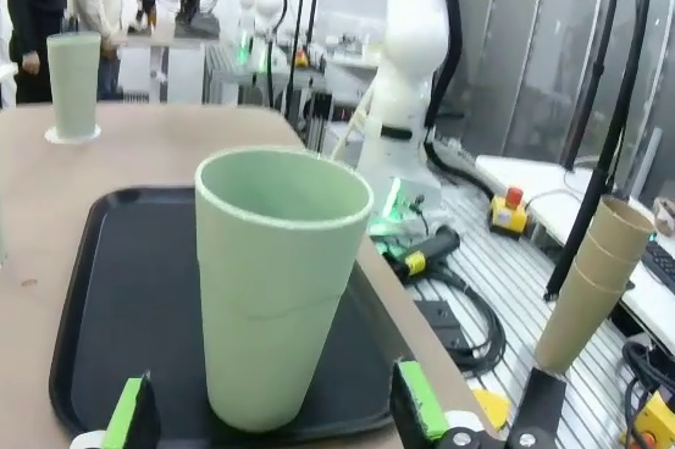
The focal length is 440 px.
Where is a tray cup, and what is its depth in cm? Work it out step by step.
Location: (258, 336)
Opposite edges: (200, 290), (344, 290)
Size in the image = 344 - 200 = 144 px
Actual size ~ 7.3 cm
Distance from the camera = focal length * actual size / size in the image = 440 * 7.3 / 144 = 22.3 cm
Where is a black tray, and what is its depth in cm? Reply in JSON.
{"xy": [131, 314], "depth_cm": 34.9}
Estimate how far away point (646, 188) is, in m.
1.780
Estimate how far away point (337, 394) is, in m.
0.300
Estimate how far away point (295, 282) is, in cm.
19.3
